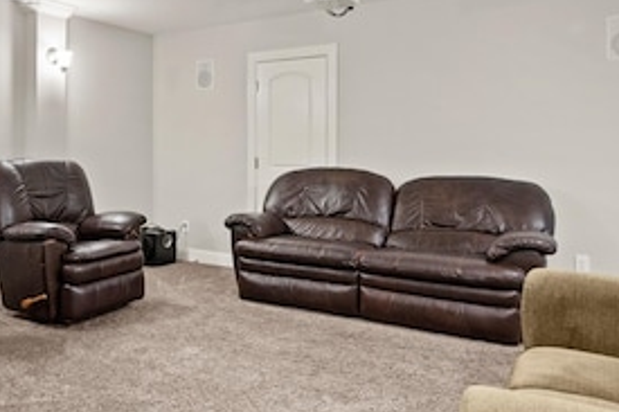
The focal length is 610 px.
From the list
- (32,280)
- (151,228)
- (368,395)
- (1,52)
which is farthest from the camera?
(151,228)

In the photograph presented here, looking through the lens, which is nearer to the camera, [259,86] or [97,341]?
[97,341]

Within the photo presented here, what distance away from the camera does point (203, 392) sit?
2.87 meters

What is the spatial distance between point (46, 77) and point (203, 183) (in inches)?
78.8

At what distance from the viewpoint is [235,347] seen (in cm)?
358

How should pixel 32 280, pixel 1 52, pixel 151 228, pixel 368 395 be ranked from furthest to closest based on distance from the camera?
pixel 151 228, pixel 1 52, pixel 32 280, pixel 368 395

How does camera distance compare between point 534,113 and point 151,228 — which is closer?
point 534,113

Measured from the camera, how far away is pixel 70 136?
540cm

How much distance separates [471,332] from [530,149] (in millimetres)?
1675

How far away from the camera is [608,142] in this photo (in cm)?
483

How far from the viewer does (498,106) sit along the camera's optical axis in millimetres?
5111

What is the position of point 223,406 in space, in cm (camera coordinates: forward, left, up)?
(274, 40, -87)

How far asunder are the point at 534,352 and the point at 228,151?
439cm

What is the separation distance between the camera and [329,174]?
5.34m

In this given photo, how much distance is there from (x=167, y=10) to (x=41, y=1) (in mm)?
1125

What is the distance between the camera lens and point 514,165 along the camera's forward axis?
510 cm

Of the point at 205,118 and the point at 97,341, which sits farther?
the point at 205,118

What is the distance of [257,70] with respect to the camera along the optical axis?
5967 millimetres

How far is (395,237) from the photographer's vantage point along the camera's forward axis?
16.1 feet

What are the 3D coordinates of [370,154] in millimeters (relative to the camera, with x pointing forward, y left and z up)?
(5613, -486, 474)

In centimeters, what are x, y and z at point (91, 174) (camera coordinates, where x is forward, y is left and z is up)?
(565, 213, 31)

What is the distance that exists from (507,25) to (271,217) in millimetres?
2351

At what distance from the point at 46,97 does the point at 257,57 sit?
2089 millimetres
